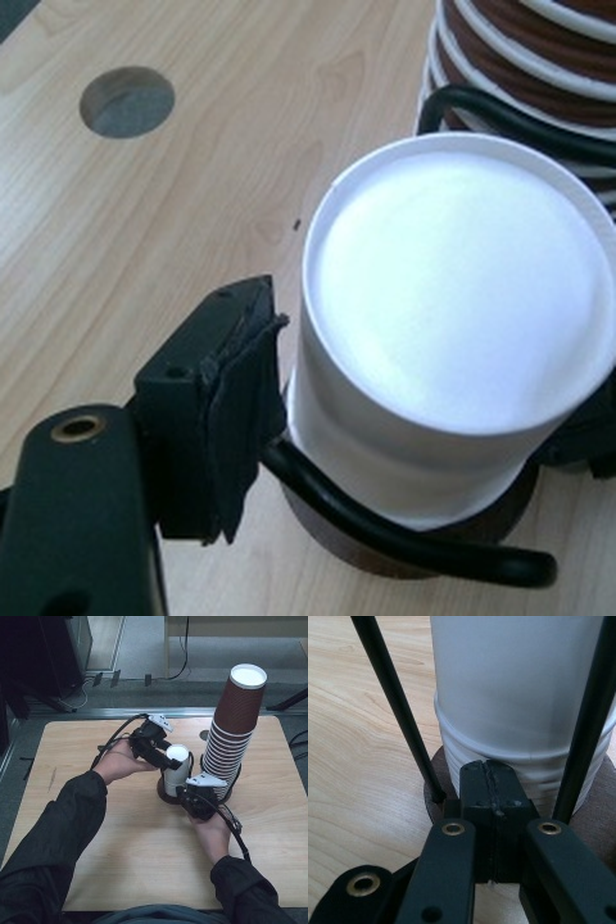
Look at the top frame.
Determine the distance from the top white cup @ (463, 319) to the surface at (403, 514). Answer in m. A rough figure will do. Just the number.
0.07
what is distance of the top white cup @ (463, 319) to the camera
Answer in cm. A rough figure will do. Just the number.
8
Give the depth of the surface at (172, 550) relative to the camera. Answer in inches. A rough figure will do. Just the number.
9
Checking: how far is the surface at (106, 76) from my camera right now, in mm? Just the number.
324
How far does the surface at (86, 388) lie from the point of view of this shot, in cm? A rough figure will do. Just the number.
25
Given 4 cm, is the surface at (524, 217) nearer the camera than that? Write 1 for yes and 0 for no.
0
